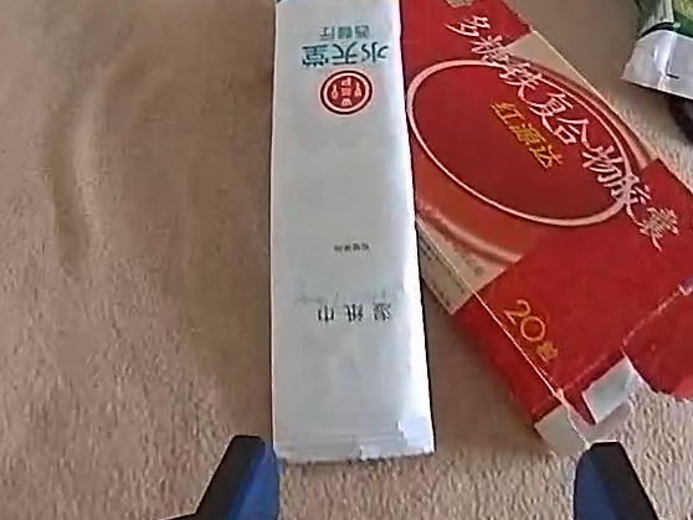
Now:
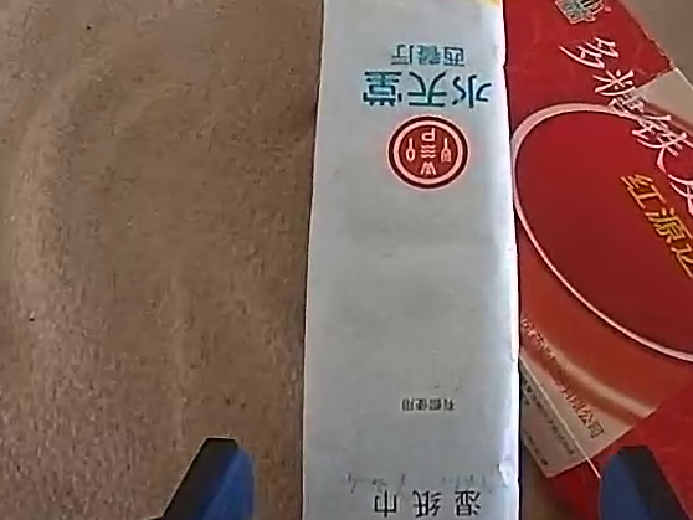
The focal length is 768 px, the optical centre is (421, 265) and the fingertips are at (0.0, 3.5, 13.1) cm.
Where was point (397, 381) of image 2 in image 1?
[330, 235]
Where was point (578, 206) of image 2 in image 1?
[457, 124]
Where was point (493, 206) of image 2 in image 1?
[392, 125]
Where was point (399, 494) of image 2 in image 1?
[334, 307]
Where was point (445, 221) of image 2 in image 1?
[360, 136]
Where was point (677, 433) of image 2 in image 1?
[542, 273]
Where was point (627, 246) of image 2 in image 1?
[495, 149]
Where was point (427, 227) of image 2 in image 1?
[348, 140]
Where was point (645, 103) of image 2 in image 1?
[509, 56]
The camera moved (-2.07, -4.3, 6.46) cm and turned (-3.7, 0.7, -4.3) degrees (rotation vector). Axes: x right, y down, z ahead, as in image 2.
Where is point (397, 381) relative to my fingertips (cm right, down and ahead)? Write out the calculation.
In image 1: (330, 235)
Lens distortion: small
Without the rotation = (330, 235) rotated by (3.7, -0.7, 4.3) degrees = (324, 178)
Disparity in y = 178 - 381 = -203 px
Pixels from centre = 178 - 265 = -87 px
Depth = (focal length · move down - pixels from centre · move ahead) / disparity = (768 · (-4.3) - (-87) · 6.46) / (-203) = (-3302.4 - (-562.02)) / (-203) = -2740.38 / (-203) = 13.5 cm
Right of the camera = (x - centre x) · depth / focal length = (397 - 421) · 13.5 / 768 = -0.4 cm
Down from the camera = (y - centre y) · depth / focal length = (381 - 265) · 13.5 / 768 = 2.0 cm
From the fingertips = (right, down, depth) - fingertips = (-0.4, 2.0, 13.5) - (0.0, 3.5, 13.1) = (-0.4, -1.5, 0.4) cm
Would closing now pinch that exact spot? maybe
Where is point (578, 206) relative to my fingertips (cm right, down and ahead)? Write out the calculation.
In image 1: (457, 124)
Lens distortion: small
Without the rotation = (457, 124) rotated by (3.7, -0.7, 4.3) degrees = (461, 75)
Disparity in y = 75 - 206 = -131 px
Pixels from centre = 75 - 265 = -190 px
Depth = (focal length · move down - pixels from centre · move ahead) / disparity = (768 · (-4.3) - (-190) · 6.46) / (-131) = (-3302.4 - (-1227.4)) / (-131) = -2075 / (-131) = 15.8 cm
Right of the camera = (x - centre x) · depth / focal length = (578 - 421) · 15.8 / 768 = 3.2 cm
Down from the camera = (y - centre y) · depth / focal length = (206 - 265) · 15.8 / 768 = -1.2 cm
From the fingertips = (right, down, depth) - fingertips = (3.2, -1.2, 15.8) - (0.0, 3.5, 13.1) = (3.2, -4.7, 2.7) cm
Would closing now pinch that exact spot? no
